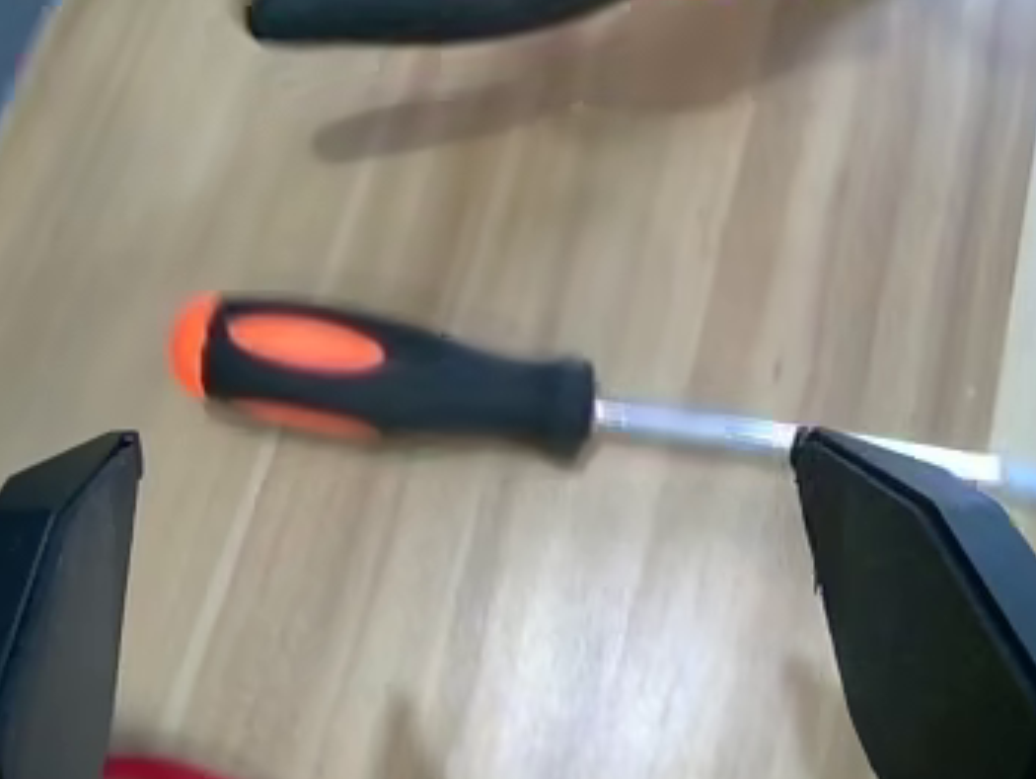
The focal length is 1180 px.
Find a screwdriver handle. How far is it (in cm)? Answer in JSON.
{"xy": [300, 365], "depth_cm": 23.3}
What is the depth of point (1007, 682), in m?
0.09
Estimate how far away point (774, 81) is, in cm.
25.8
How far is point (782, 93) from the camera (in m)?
0.26
